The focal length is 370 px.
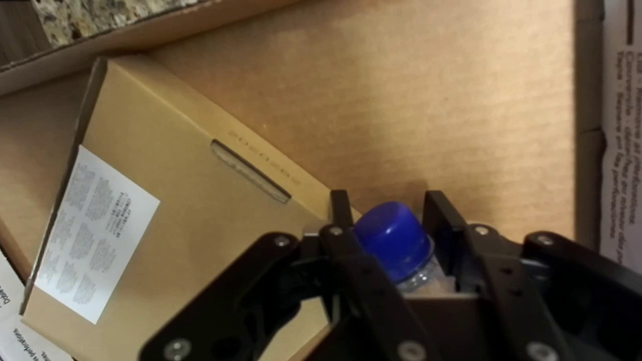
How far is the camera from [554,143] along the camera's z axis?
0.526 feet

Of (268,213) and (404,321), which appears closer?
(404,321)

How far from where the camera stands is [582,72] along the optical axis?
147 mm

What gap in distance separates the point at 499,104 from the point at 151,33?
0.152 meters

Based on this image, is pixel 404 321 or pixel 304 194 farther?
pixel 304 194

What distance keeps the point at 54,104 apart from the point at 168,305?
0.138 meters

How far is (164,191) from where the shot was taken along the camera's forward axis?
7.26 inches

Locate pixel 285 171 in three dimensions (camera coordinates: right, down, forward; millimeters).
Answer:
(-19, -5, 183)

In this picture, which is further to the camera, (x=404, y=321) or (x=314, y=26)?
(x=314, y=26)

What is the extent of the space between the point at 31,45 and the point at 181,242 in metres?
0.144

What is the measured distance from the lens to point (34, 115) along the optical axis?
0.744 feet

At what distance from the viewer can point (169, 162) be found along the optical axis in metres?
0.177

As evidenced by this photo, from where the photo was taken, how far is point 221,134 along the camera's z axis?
0.175 meters

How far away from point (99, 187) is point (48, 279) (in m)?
0.091

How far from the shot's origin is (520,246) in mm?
129

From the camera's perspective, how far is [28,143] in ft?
0.780

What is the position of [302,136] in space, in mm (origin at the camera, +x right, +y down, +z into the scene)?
(-11, -23, 188)

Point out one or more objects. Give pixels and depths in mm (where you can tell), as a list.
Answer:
- small blue-capped clear plastic bottle (396, 244)
- shallow brown cardboard tray (467, 106): 162 mm
